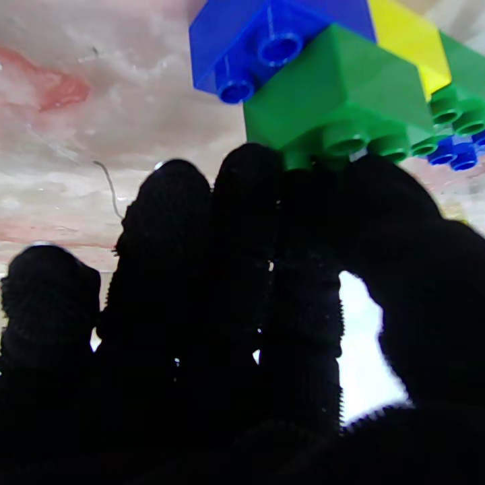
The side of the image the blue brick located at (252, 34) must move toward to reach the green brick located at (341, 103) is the right.
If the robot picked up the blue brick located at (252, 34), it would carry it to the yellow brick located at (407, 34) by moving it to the right in the frame.
